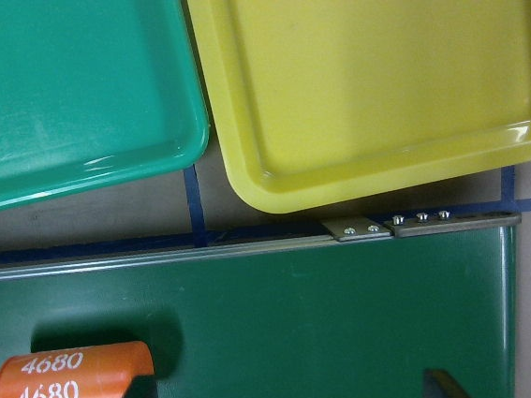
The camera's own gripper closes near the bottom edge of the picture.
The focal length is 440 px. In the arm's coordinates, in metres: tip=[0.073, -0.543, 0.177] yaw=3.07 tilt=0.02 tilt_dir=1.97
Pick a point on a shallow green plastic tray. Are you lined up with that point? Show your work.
Shallow green plastic tray: at (77, 94)
Spot straight below the gripper: (272, 294)
Gap right in the picture ≈ -0.134 m
Gap up in the picture ≈ 0.134 m
Picture right, in the arm's axes = (cos(yaw), sin(yaw)) = (cos(3.07), sin(3.07)) = (-0.997, 0.072)
Picture up, in the arm's axes = (-sin(yaw), cos(yaw)) = (-0.072, -0.997)
Move = gap right × picture right + gap up × picture up = -0.134 × (-0.997, 0.072) + 0.134 × (-0.072, -0.997) = (0.124, -0.143) m
Goal = tip + move = (0.073, -0.543) + (0.124, -0.143) = (0.197, -0.686) m
Length of the move = √(0.124² + (-0.143)²) = 0.189 m
Lined up (within 0.02 m)? 0.189 ≥ 0.02, so no
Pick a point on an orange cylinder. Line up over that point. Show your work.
Orange cylinder: at (62, 389)
Spot straight below the gripper: (272, 294)
Gap right in the picture ≈ -0.123 m
Gap up in the picture ≈ -0.045 m
Picture right, in the arm's axes = (cos(yaw), sin(yaw)) = (cos(3.07), sin(3.07)) = (-0.997, 0.072)
Picture up, in the arm's axes = (-sin(yaw), cos(yaw)) = (-0.072, -0.997)
Move = gap right × picture right + gap up × picture up = -0.123 × (-0.997, 0.072) + (-0.045) × (-0.072, -0.997) = (0.126, 0.036) m
Goal = tip + move = (0.073, -0.543) + (0.126, 0.036) = (0.199, -0.507) m
Length of the move = √(0.126² + 0.036²) = 0.131 m
Lined up to begin with (within 0.02 m)? 0.131 ≥ 0.02, so no
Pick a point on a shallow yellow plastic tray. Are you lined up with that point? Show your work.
Shallow yellow plastic tray: at (343, 98)
Spot straight below the gripper: (272, 294)
Gap right in the picture ≈ 0.055 m
Gap up in the picture ≈ 0.126 m
Picture right, in the arm's axes = (cos(yaw), sin(yaw)) = (cos(3.07), sin(3.07)) = (-0.997, 0.072)
Picture up, in the arm's axes = (-sin(yaw), cos(yaw)) = (-0.072, -0.997)
Move = gap right × picture right + gap up × picture up = 0.055 × (-0.997, 0.072) + 0.126 × (-0.072, -0.997) = (-0.064, -0.122) m
Goal = tip + move = (0.073, -0.543) + (-0.064, -0.122) = (0.009, -0.665) m
Length of the move = √((-0.064)² + (-0.122)²) = 0.138 m
Lined up (within 0.02 m)? 0.138 ≥ 0.02, so no
